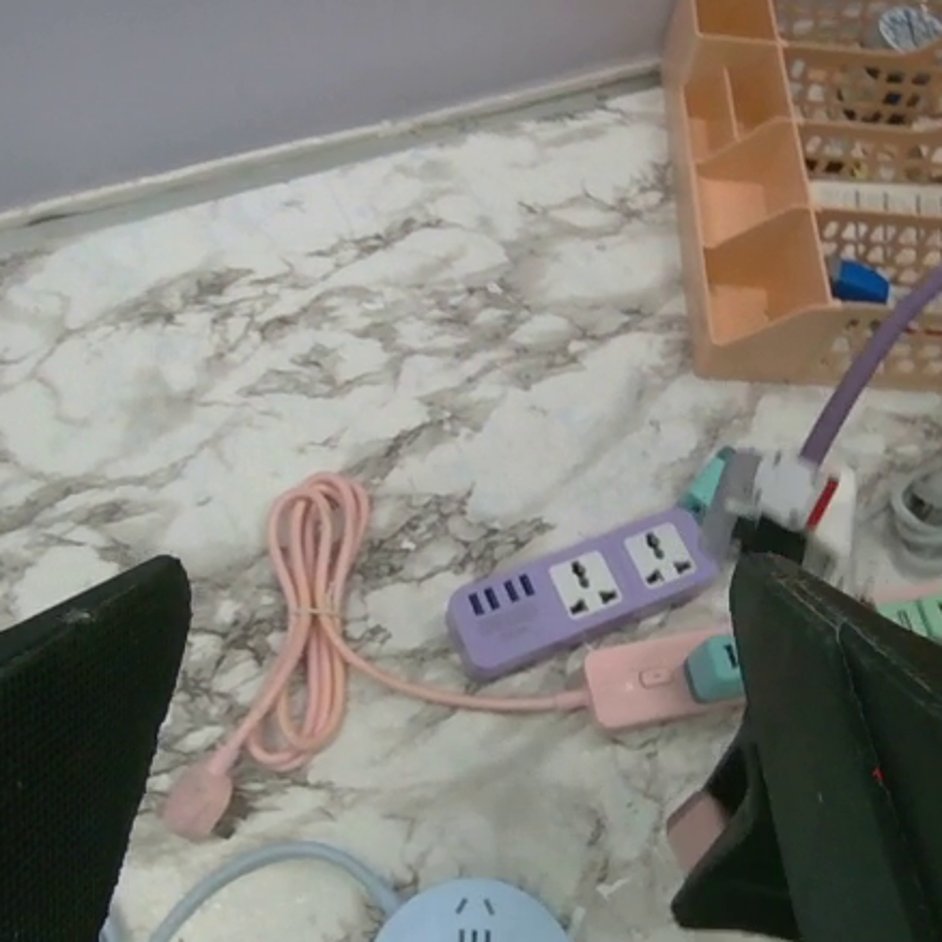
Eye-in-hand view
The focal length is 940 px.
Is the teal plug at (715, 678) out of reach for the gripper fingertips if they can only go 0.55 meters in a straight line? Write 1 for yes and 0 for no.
0
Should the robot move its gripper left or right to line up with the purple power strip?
right
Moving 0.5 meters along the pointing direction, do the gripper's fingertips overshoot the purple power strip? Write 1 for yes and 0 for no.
1
